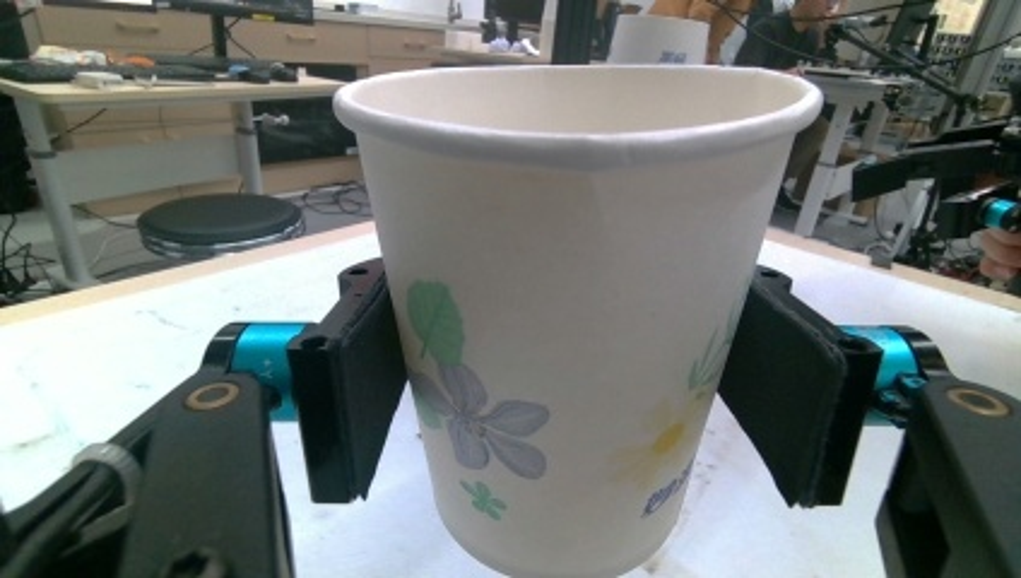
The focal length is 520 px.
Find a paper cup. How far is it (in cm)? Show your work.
Pixel: (653, 39)
Edge pixels: (612, 39), (706, 39)
Size in pixels = 706 - 612 = 94 px
Physical size ≈ 5.3 cm
Distance = focal length × physical size / size in pixels = 520 × 5.3 / 94 = 29.3 cm
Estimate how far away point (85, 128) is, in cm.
168.5
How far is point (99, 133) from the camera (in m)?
1.72
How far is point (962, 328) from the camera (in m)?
0.43
